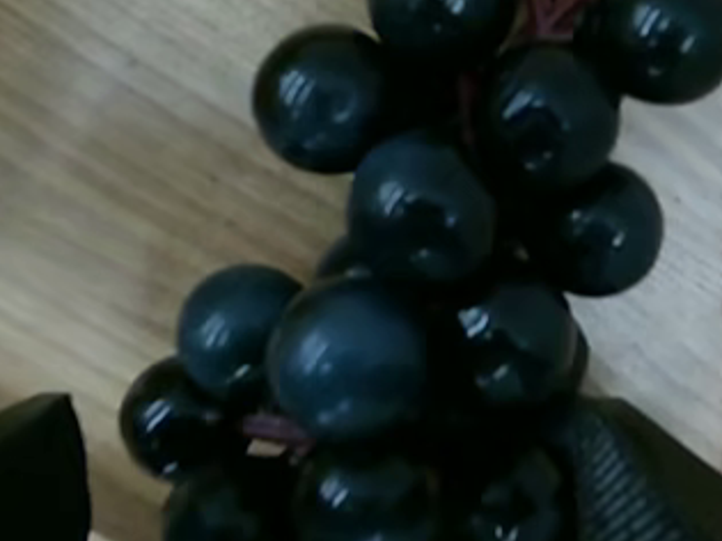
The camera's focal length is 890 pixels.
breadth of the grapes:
19mm
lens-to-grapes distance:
113mm
